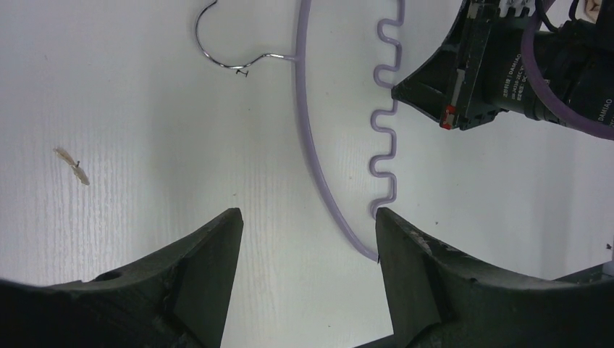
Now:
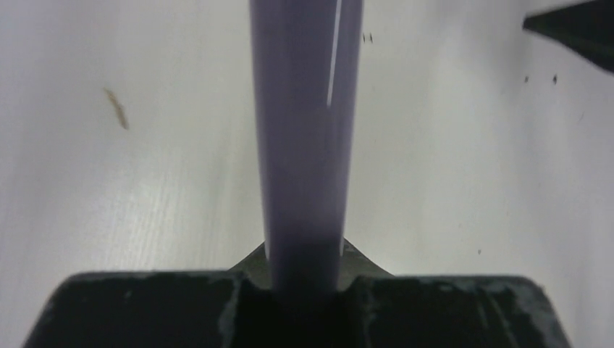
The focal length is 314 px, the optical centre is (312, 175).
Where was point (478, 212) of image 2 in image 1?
[431, 190]
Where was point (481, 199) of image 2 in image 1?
[433, 178]
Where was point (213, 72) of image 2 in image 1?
[166, 108]
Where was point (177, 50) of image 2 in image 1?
[123, 93]
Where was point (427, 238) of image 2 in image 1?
hidden
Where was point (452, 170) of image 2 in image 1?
[406, 157]
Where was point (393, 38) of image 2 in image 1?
[339, 41]
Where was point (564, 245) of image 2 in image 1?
[503, 201]
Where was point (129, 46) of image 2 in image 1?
[70, 98]
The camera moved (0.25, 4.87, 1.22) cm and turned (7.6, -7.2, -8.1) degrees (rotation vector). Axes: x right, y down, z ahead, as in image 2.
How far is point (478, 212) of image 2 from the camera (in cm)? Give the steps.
Same point in image 1: (431, 190)
Lens distortion: small
Without the rotation = (431, 190) rotated by (-7.6, 7.2, 8.1) degrees = (475, 255)
Shift in y = 255 - 212 = 43 px
Pixels from centre = 255 - 175 = 80 px
Depth = (focal length · move down - pixels from centre · move ahead) / shift = (314 · 4.87 - 80 · 1.22) / 43 = (1529.18 - 97.6) / 43 = 1431.58 / 43 = 33.3 cm
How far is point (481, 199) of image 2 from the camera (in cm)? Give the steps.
Same point in image 1: (433, 178)
Lens distortion: small
Without the rotation = (433, 178) rotated by (-7.6, 7.2, 8.1) degrees = (478, 243)
Shift in y = 243 - 199 = 44 px
Pixels from centre = 243 - 175 = 68 px
Depth = (focal length · move down - pixels from centre · move ahead) / shift = (314 · 4.87 - 68 · 1.22) / 44 = (1529.18 - 82.96) / 44 = 1446.22 / 44 = 32.9 cm
